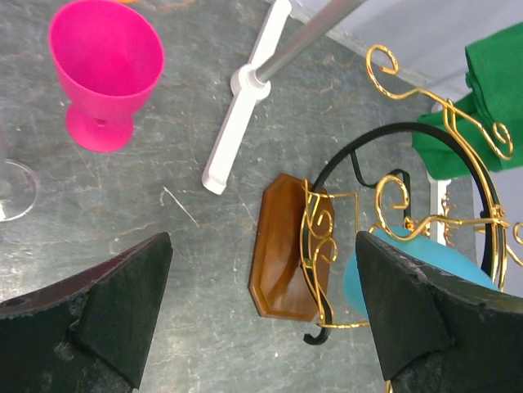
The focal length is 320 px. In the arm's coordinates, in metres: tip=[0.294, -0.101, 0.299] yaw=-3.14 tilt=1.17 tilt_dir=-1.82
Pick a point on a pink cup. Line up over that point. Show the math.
Pink cup: pixel (102, 66)
Going straight down, the gripper lands at: (146, 256)
Offset right in the image ≈ -0.074 m
Offset up in the image ≈ 0.182 m
Image right, in the arm's axes = (cos(yaw), sin(yaw)) = (cos(-3.14), sin(-3.14)) = (-1.000, -0.002)
Image up, in the arm's axes = (-sin(yaw), cos(yaw)) = (0.002, -1.000)
Move = offset right × image right + offset up × image up = -0.074 × (-1.000, -0.002) + 0.182 × (0.002, -1.000) = (0.074, -0.182) m
Target = tip + move = (0.294, -0.101) + (0.074, -0.182) = (0.368, -0.283) m
Distance to move = √(0.074² + (-0.182)²) = 0.196 m
Lined up to begin with (within 0.02 m)? 0.196 ≥ 0.02, so no
